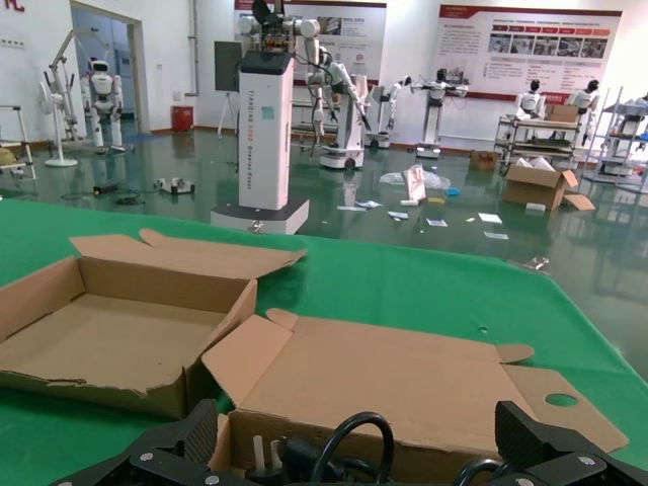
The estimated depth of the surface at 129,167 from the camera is 4.9 meters.
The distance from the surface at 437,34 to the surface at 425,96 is 0.9 meters.
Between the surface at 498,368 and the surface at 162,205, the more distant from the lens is the surface at 162,205.
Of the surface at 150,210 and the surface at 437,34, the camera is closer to the surface at 150,210.
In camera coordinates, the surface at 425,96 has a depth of 6.4 meters.
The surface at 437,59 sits 6.3 meters from the camera.
